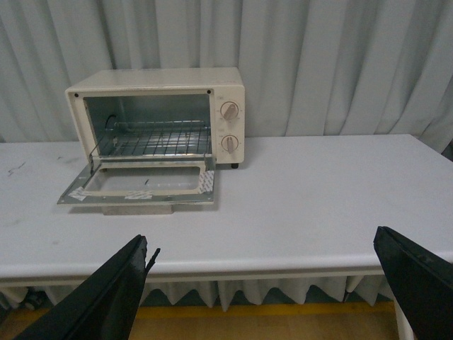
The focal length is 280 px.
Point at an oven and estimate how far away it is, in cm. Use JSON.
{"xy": [156, 129], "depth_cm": 76.5}
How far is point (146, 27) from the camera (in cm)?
67.3
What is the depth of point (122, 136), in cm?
73.8
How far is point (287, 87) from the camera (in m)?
0.750
